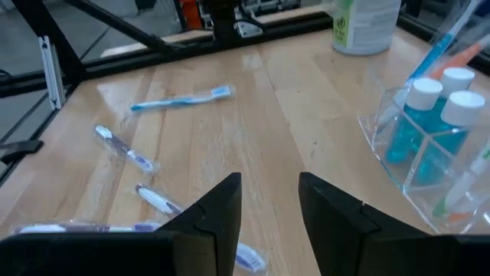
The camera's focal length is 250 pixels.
Prompt: What lateral offset do the fingertips have to make up to be aligned with the toothbrush at (249, 260)?
Response: 0.8 centimeters left

Prompt: Could you estimate how far the toothbrush at (249, 260) is from the camera?
(A) 40.5 centimeters (B) 21.1 centimeters (C) 5.7 centimeters (D) 11.0 centimeters
Response: B

Prompt: Up or down, in the image from the gripper's camera, to point the fingers at the toothbrush at (249, 260)?
(A) up (B) down
Response: B

